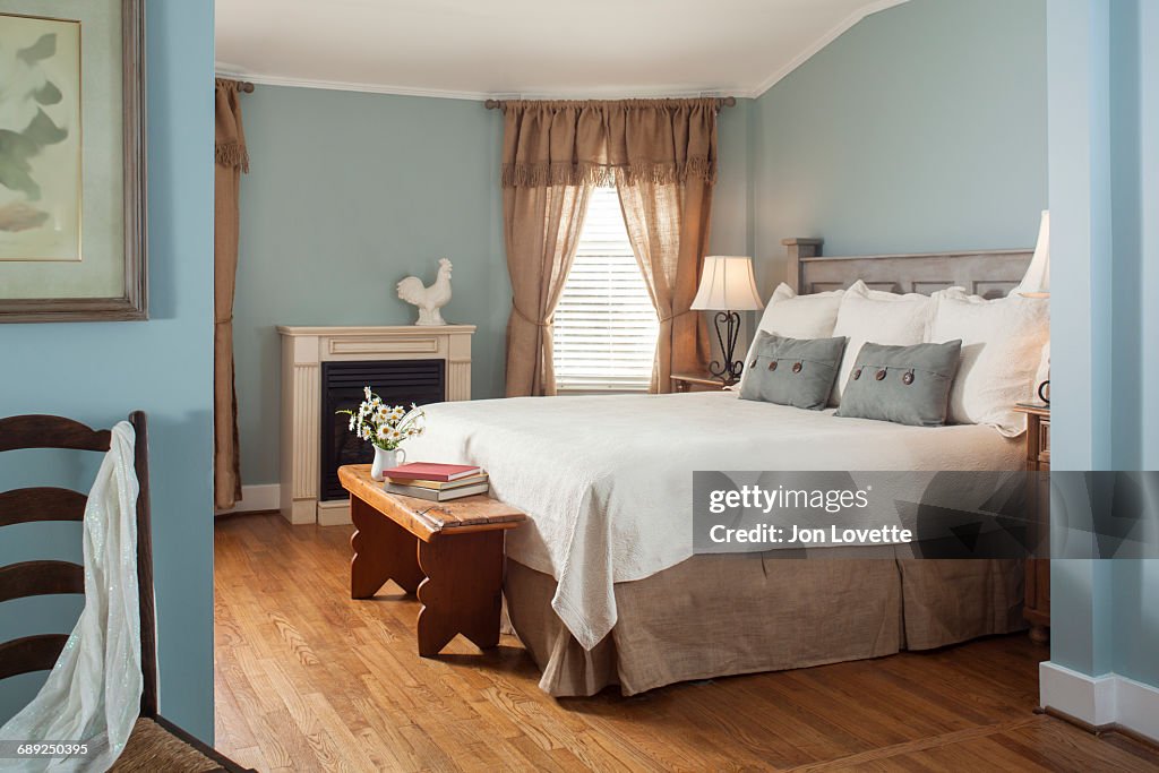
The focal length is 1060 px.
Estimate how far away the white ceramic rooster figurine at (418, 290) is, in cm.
593.8
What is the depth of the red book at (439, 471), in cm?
361.9
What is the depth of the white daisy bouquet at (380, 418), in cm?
401.6
